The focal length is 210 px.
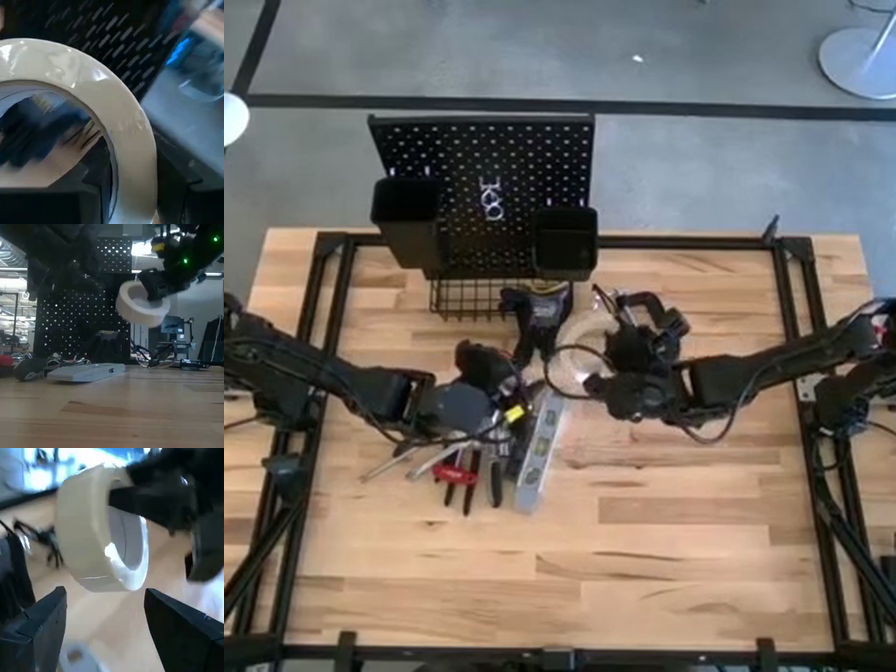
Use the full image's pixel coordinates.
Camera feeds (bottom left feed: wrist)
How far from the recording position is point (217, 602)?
1.270 feet

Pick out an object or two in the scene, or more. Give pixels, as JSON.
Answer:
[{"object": "roll", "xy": [102, 537]}]

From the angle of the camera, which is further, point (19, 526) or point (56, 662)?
point (19, 526)

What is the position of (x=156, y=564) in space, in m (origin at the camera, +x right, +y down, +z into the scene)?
(0.086, 0.008, 0.422)

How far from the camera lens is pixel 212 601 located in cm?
38.5

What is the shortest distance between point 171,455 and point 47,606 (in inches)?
6.71

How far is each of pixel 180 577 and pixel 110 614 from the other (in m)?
0.175

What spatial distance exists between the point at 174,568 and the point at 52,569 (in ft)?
0.778

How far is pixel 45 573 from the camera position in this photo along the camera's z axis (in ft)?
1.055

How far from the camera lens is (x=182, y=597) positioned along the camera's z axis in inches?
14.54

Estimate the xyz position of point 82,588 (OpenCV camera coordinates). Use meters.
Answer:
(-0.046, 0.044, 0.321)

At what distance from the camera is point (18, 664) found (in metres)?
0.048

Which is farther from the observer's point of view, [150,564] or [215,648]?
[150,564]

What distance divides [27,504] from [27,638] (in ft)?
1.541

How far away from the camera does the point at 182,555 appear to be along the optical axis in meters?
0.472

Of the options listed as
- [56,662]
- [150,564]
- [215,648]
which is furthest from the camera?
[150,564]

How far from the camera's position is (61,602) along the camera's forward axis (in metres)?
0.087

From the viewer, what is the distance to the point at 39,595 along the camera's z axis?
287mm
